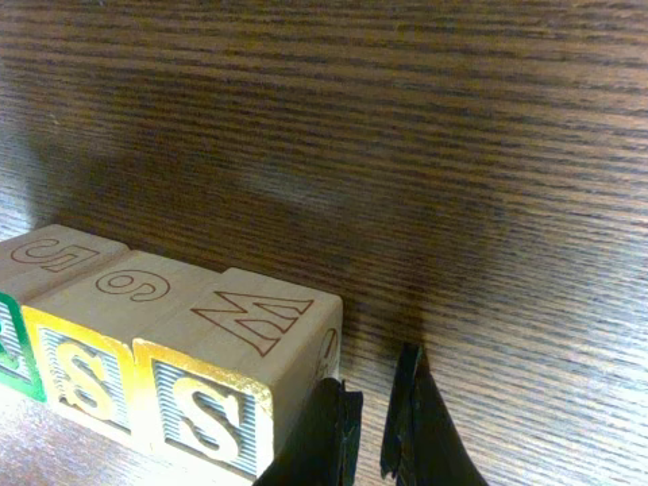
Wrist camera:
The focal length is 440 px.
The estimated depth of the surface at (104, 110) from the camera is 10.5 cm.
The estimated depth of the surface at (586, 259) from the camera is 7.2 cm.
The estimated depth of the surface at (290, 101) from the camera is 8.5 cm.
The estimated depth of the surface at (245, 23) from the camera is 8.3 cm.
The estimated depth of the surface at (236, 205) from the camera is 9.9 cm.
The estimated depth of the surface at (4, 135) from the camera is 12.4 cm.
